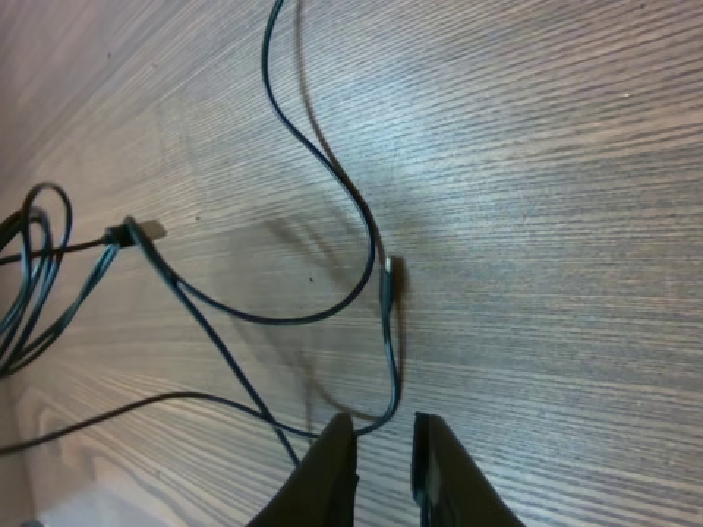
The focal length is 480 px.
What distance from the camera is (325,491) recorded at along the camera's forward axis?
6.3cm

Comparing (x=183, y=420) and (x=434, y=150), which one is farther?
(x=183, y=420)

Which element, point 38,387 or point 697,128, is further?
point 38,387

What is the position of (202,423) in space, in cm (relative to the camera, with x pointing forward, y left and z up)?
(38.9, 11.8, -12.8)

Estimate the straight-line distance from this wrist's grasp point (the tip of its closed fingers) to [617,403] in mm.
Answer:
121

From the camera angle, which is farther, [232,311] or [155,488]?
[155,488]

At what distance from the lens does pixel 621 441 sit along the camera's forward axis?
0.561 feet

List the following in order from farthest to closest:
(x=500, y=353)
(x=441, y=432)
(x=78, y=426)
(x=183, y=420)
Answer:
(x=78, y=426) > (x=183, y=420) > (x=500, y=353) > (x=441, y=432)

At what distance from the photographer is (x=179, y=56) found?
13.29 inches

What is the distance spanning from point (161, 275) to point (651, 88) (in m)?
0.359

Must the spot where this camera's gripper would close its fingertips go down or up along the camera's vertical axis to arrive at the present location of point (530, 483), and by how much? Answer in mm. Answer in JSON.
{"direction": "down", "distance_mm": 61}

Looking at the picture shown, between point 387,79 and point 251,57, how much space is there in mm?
106

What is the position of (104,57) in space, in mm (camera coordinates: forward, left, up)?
(416, 207, 174)

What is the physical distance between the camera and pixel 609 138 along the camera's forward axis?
160 mm

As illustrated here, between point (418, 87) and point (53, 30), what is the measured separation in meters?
0.441

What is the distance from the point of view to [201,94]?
0.326 meters

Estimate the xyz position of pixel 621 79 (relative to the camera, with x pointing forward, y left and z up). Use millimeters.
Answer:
(155, -93, 63)

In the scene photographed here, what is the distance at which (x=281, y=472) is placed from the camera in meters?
0.324

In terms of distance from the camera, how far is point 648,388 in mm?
162

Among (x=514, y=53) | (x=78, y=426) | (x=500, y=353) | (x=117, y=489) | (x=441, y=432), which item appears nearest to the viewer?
(x=441, y=432)

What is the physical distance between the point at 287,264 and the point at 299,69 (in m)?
0.110

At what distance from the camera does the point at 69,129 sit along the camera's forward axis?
1.595ft

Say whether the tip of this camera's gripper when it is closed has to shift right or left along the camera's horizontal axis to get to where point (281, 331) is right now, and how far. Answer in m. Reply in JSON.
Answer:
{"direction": "left", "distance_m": 0.050}

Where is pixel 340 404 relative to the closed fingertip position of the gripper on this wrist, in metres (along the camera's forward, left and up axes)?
(0.180, 0.013, -0.047)

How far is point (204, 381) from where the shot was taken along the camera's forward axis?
0.377 m

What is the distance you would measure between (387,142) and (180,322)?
24.5 centimetres

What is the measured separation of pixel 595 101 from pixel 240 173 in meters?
0.214
